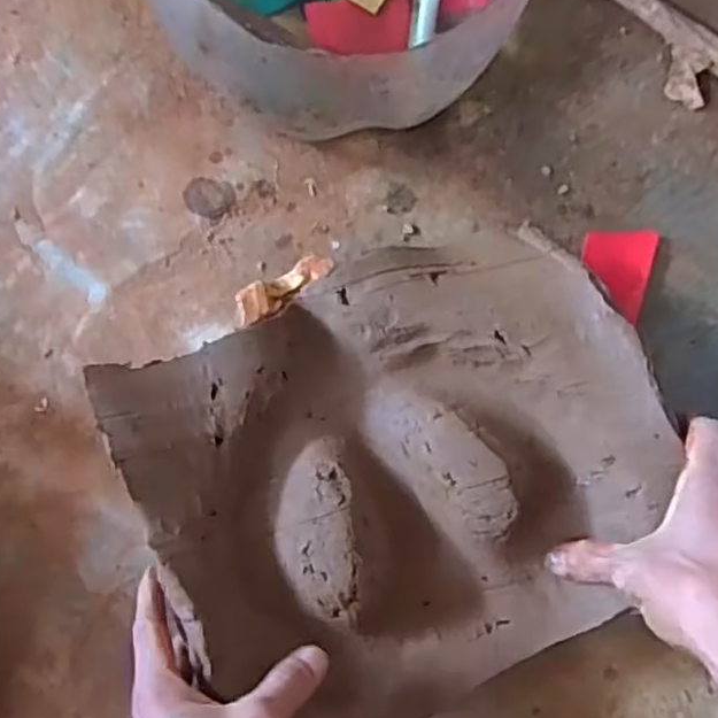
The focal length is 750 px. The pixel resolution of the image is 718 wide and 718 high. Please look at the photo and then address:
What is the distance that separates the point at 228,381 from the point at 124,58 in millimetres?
262

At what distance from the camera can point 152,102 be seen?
52.6 cm

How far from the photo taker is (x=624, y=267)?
526 mm

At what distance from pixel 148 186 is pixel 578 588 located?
15.04 inches

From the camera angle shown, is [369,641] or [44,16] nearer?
[369,641]

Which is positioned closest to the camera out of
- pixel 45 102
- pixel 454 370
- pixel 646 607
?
pixel 646 607

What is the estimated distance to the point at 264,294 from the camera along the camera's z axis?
46.5cm

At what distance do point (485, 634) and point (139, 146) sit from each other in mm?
395

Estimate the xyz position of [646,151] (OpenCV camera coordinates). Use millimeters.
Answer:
(199, -143, 547)

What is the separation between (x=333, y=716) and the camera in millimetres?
392

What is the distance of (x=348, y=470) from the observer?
1.431 ft

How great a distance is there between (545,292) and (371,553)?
0.616 ft

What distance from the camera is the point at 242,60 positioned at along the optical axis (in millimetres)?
417

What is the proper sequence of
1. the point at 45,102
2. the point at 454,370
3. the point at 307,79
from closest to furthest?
the point at 307,79
the point at 454,370
the point at 45,102

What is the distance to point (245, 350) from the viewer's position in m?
0.43

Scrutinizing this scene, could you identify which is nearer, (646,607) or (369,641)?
(646,607)

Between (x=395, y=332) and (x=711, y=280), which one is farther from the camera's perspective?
(x=711, y=280)

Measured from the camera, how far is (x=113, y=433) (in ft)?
1.31

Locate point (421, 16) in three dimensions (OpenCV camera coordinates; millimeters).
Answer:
(40, -226, 517)

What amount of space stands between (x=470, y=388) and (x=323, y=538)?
0.13m

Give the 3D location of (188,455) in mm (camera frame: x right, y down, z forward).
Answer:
(-97, 55, 417)

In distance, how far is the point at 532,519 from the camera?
0.46 metres

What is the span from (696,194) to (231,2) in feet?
1.12
